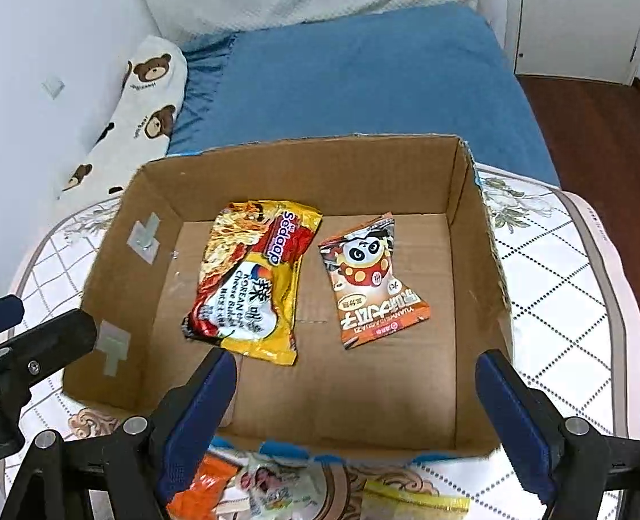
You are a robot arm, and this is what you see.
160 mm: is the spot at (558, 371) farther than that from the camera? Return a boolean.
true
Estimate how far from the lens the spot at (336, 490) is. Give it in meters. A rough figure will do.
Maybe 0.25 m.
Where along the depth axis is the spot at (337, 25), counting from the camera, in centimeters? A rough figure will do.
Maybe 107 cm.
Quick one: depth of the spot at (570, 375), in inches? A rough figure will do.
Around 10 in.
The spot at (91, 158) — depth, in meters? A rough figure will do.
It's 1.06 m away.
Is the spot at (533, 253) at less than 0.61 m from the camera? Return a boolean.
true
